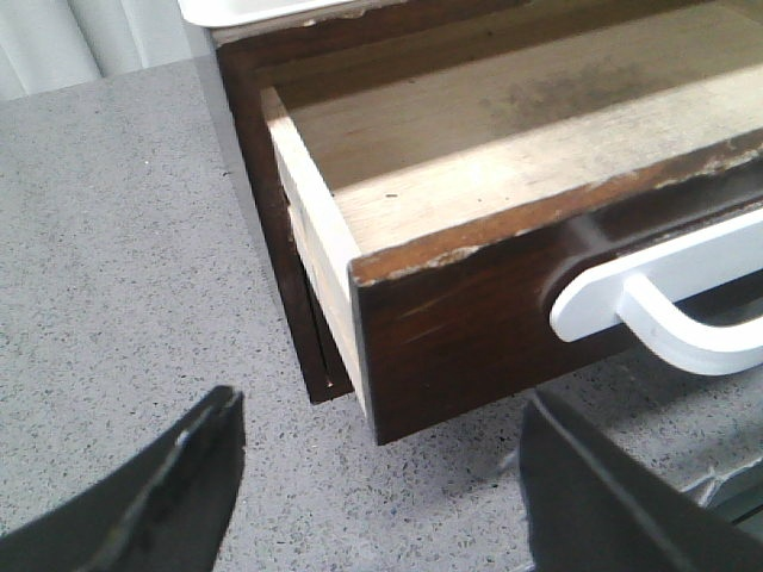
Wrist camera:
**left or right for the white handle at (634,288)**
Right, I think.

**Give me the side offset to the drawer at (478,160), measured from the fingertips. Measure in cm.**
5.0 cm to the right, approximately.

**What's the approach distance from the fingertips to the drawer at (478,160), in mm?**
189 mm from the fingertips.

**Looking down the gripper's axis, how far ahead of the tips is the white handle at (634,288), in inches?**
About 2.0 in.

